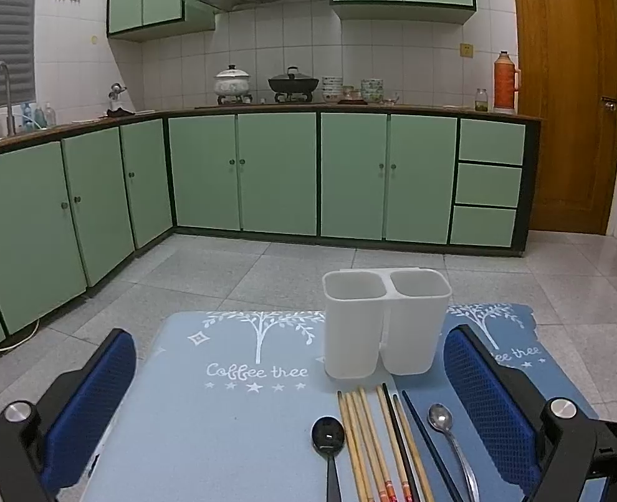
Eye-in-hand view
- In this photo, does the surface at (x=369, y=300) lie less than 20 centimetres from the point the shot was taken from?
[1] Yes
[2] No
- [2]
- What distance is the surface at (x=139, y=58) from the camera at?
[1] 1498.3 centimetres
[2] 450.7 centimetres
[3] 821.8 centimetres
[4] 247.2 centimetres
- [4]
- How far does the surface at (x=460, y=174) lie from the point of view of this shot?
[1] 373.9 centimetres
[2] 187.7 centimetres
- [2]
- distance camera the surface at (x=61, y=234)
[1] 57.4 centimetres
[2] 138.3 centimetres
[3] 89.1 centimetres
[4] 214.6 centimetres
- [2]
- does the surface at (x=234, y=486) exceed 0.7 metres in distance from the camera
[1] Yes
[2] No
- [2]
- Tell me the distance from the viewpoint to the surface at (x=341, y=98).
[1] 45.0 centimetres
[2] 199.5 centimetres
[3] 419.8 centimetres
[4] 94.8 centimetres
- [2]
